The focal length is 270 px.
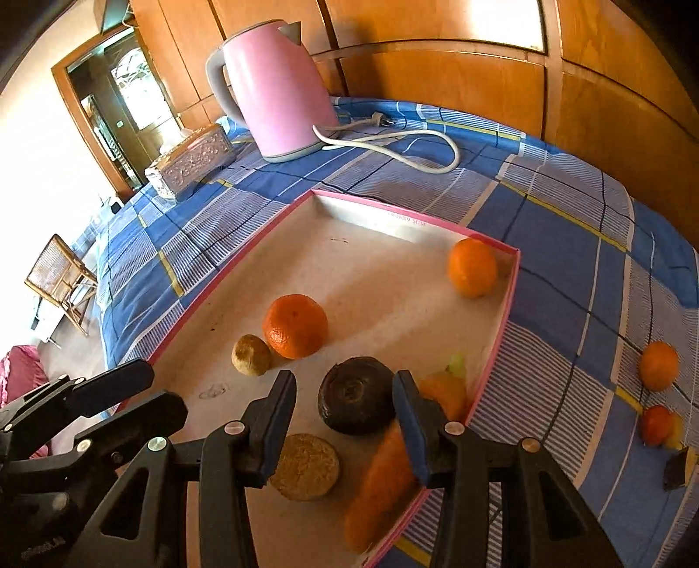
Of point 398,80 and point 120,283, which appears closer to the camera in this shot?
point 120,283

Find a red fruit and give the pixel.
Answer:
(655, 423)

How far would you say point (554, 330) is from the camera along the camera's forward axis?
14.7cm

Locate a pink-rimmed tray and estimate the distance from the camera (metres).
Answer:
(505, 304), 0.138 metres

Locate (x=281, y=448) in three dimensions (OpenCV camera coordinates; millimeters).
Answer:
(-22, 50, 82)

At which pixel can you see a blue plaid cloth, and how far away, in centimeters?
[568,226], 19.1 centimeters

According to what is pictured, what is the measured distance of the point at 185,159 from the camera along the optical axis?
0.391 m

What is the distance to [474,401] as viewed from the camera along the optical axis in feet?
0.360

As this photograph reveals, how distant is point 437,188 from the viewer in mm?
251

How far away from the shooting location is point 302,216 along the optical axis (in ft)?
0.778

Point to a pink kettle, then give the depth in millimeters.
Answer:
(275, 87), 282 millimeters

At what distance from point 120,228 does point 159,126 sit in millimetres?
3595

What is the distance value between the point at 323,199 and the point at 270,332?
14.2cm

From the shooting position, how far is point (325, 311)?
0.190m

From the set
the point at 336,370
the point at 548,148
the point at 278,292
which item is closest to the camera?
the point at 336,370

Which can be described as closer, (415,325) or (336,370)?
(336,370)

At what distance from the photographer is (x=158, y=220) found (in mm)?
407

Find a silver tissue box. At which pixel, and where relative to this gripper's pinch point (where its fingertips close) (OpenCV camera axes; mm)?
[192, 161], offset (-294, -312, 275)

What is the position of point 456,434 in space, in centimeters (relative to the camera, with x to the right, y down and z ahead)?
(3.5, 4.1, 7.2)

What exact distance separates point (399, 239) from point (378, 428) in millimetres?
149

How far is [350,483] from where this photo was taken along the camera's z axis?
12.2cm
